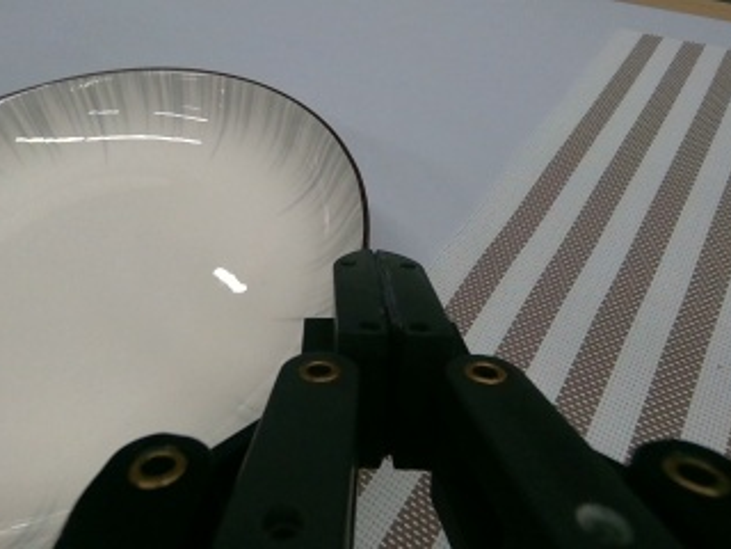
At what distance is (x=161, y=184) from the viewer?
7.97 inches

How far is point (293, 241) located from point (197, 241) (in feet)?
0.130

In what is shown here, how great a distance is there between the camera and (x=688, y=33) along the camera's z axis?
317 millimetres

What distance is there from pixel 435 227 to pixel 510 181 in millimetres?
46

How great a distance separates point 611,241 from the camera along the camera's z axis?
0.203m

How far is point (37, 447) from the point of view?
0.137 metres

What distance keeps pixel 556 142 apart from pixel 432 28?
5.32 inches

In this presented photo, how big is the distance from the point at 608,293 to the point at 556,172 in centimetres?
6.9

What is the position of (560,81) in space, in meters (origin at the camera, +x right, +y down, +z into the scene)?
(0.107, -0.107, 0.282)

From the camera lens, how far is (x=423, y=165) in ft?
0.767

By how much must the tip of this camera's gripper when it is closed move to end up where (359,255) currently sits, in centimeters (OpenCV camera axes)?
(-0.2, -1.1, 0.2)

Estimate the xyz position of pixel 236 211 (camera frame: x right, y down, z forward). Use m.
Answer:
(-0.051, -0.025, 0.191)

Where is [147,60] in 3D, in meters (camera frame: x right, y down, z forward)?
(-0.136, -0.133, 0.298)

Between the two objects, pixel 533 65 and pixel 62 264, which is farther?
pixel 533 65

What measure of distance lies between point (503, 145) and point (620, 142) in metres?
0.055

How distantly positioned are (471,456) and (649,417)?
121 mm

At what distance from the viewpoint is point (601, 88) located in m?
0.276

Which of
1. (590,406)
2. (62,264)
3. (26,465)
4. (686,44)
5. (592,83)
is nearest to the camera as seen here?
(26,465)

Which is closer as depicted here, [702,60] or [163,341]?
[163,341]

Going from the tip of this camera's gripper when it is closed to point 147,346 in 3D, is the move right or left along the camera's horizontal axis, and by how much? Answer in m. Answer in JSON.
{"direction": "left", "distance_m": 0.073}

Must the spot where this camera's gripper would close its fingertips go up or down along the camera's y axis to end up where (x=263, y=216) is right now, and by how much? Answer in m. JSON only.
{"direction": "up", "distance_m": 0.029}

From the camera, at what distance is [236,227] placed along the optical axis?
0.188m

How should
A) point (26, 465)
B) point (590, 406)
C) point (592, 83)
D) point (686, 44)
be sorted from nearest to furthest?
point (26, 465)
point (590, 406)
point (592, 83)
point (686, 44)

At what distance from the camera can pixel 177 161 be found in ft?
0.665

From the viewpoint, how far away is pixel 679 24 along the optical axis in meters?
0.325

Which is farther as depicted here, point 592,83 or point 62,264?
point 592,83

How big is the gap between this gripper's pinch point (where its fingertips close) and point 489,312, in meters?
0.081
